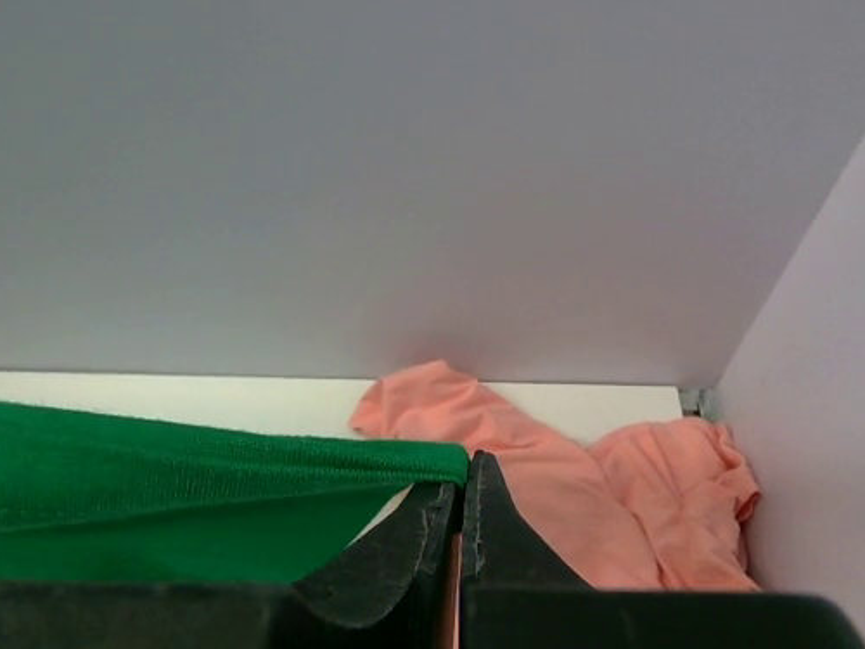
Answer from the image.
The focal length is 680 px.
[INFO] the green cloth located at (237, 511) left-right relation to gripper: Left.
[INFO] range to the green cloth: 129 millimeters.
